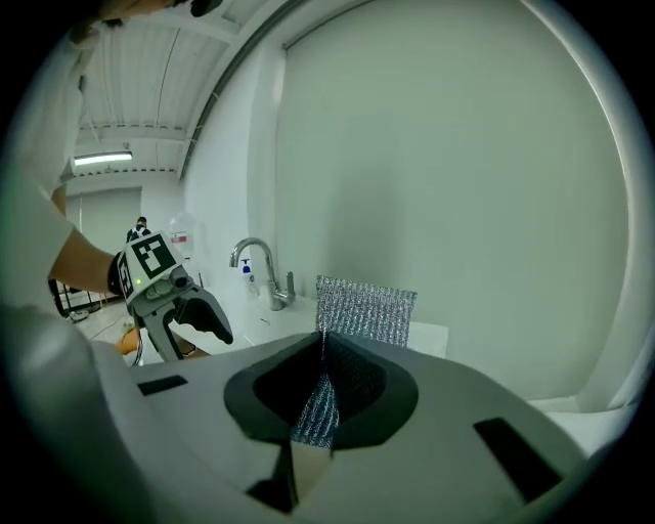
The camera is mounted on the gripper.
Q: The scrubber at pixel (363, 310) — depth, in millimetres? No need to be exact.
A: About 116 millimetres.
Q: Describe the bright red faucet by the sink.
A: The faucet by the sink isn't red; it is a shiny silver metal.
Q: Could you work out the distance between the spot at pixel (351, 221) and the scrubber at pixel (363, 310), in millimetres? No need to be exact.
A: About 453 millimetres.
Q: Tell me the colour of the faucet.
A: The faucet is silver.
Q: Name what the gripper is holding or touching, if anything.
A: A shiny, silvery textured cloth or pad.
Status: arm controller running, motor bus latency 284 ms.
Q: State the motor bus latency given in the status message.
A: The motor bus latency is 284 ms.
